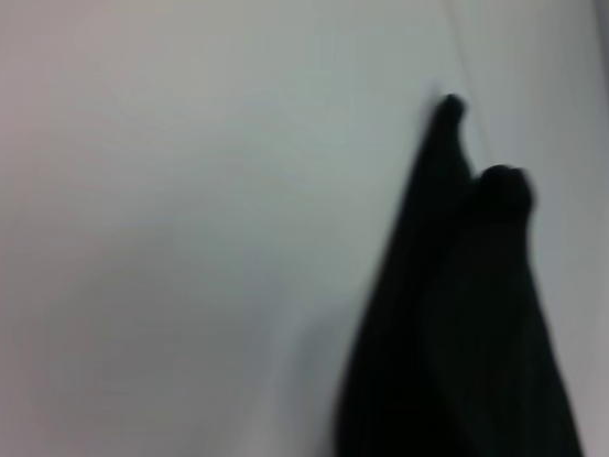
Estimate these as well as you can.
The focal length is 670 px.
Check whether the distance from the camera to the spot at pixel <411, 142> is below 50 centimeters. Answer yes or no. yes
